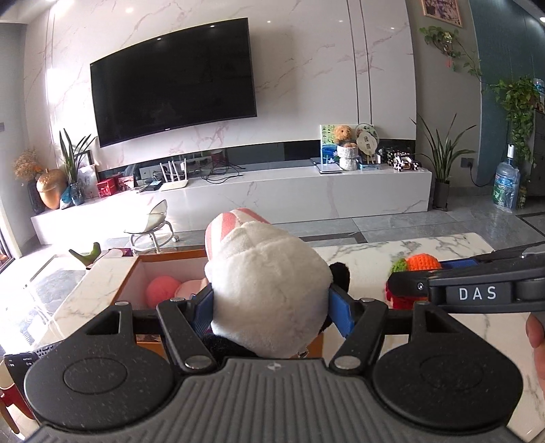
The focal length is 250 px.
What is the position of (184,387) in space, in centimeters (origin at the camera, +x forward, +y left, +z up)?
(5.0, 2.1, -3.8)

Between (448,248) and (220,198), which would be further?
(220,198)

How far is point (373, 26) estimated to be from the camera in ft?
4.145

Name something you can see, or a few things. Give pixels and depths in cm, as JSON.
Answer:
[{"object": "white plush toy", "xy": [269, 286], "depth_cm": 12.1}, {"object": "open orange cardboard box", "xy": [131, 272], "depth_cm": 38.6}, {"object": "pink ball", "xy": [163, 289], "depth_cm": 41.0}]

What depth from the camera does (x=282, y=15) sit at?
4.110 ft

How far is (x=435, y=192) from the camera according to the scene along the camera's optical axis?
1628 mm

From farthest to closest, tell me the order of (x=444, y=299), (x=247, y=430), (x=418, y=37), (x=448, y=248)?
(x=418, y=37), (x=448, y=248), (x=444, y=299), (x=247, y=430)

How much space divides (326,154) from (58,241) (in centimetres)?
238.9

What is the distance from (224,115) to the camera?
4.829ft

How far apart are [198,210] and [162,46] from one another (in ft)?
3.780

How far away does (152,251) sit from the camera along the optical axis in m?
1.442

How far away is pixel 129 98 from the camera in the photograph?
1371mm

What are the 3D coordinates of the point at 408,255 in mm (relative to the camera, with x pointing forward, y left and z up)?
(547, -323, -64)

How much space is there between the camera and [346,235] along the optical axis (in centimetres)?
144.5

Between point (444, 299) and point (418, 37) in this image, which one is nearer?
point (444, 299)

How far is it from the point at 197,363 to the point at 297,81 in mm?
1751

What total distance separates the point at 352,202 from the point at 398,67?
1.080 meters

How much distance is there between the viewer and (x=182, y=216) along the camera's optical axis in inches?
63.84
